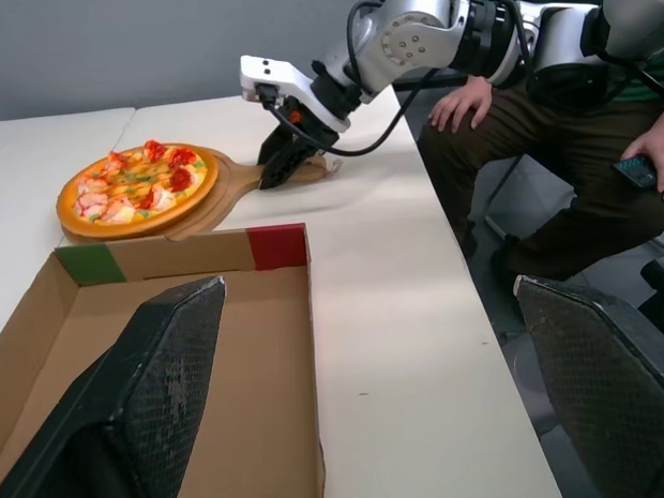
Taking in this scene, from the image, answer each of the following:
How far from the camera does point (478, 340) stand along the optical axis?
0.310 m

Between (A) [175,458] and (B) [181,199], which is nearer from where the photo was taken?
(A) [175,458]

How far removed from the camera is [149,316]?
0.239 ft

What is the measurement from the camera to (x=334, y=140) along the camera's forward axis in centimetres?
42.1

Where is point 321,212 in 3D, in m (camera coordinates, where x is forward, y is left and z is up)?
(0.421, 0.010, 0.036)

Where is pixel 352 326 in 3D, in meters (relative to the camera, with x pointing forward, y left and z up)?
(0.322, -0.016, -0.059)

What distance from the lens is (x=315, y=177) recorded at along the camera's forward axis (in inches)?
17.93

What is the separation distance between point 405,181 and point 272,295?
0.641 feet

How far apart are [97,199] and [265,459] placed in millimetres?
294

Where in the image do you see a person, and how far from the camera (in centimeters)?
(548, 122), 90.3 centimeters

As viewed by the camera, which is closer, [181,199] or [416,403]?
[416,403]

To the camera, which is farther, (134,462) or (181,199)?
(181,199)

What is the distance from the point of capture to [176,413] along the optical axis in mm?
70

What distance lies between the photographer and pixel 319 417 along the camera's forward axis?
271 millimetres

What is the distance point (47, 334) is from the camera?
32.2cm

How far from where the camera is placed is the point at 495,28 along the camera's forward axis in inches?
12.96

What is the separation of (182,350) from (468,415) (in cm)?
24.4

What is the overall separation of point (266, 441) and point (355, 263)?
0.163 m
